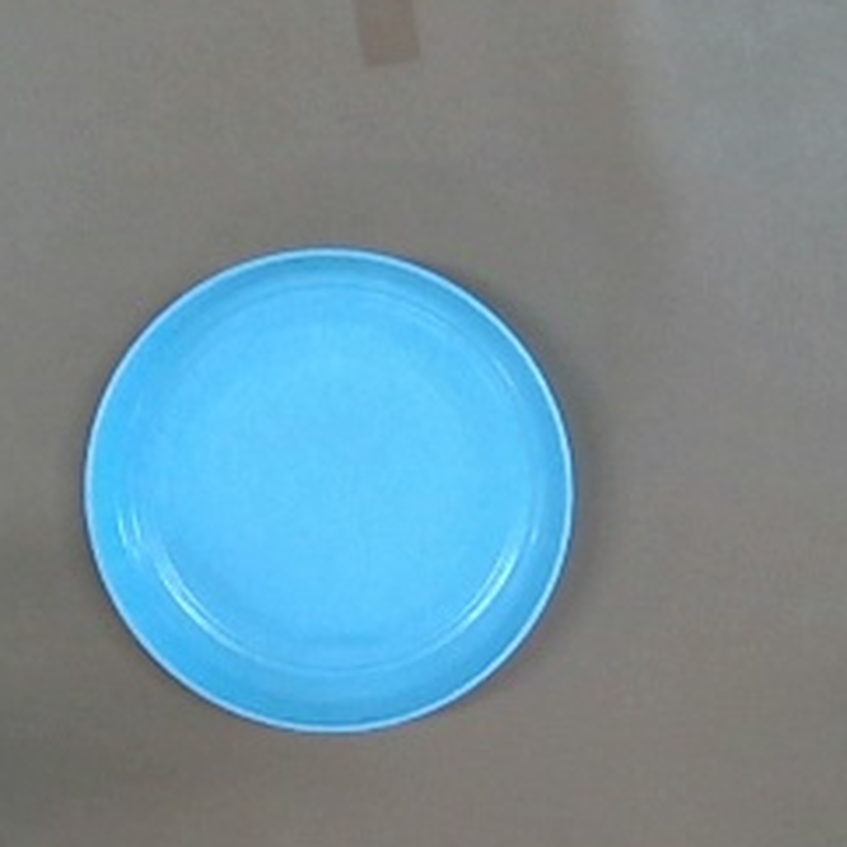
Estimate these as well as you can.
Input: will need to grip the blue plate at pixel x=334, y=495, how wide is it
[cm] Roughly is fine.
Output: 20
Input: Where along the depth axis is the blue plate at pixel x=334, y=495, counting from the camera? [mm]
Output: 567
